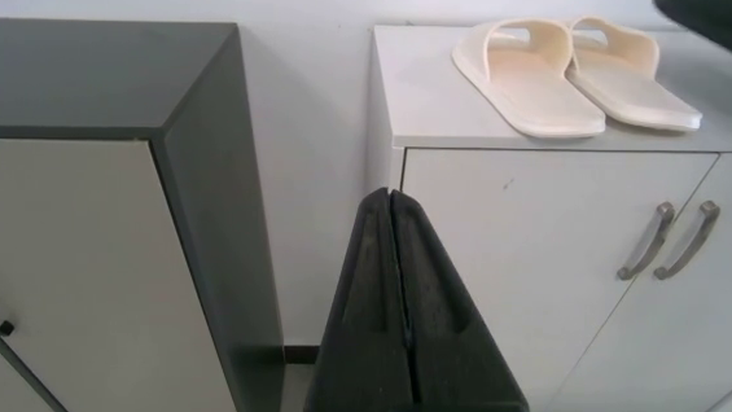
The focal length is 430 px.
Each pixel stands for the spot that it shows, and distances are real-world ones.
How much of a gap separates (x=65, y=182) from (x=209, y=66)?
177 mm

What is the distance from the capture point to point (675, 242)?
43.5 cm

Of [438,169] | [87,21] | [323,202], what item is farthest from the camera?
[323,202]

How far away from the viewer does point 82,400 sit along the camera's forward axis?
1.825 feet

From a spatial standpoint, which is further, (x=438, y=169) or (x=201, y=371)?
(x=201, y=371)

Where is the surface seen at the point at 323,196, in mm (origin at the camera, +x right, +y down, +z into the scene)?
(-74, -16, 721)

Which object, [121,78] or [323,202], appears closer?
[121,78]

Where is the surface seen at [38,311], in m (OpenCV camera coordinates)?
(-0.353, 0.113, 0.436)

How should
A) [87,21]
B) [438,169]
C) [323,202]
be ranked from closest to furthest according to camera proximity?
[438,169] → [87,21] → [323,202]

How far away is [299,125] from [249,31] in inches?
5.73

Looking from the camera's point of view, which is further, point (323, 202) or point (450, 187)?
point (323, 202)

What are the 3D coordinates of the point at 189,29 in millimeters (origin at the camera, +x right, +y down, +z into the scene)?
(-208, -208, 498)

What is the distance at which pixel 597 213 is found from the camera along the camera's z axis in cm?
40.4

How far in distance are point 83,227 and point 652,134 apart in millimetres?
502

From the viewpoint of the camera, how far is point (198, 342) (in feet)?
1.61

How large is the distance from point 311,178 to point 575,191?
16.53 inches

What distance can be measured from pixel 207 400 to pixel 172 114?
41.8 cm

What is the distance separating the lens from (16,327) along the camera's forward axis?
1.475 ft

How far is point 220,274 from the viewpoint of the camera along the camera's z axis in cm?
47.8

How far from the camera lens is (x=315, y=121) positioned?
63.2 centimetres

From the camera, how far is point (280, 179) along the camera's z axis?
0.70 metres

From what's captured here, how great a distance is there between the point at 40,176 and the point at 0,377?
0.35 metres

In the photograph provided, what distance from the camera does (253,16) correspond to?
535mm
